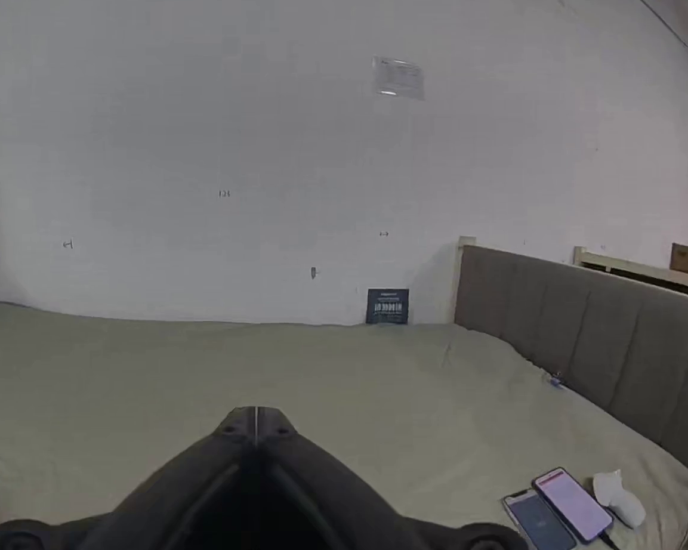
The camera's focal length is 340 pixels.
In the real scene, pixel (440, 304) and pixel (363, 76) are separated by 96.8cm, point to point.
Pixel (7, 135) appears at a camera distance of 82.9cm.
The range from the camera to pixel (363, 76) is 118.9cm.
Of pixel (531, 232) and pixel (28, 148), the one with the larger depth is pixel (531, 232).
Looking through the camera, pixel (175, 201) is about 108.6cm away.
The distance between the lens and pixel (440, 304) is 142.4cm.
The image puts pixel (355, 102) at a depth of 119.8cm.
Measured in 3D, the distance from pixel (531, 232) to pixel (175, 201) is 157.3cm.
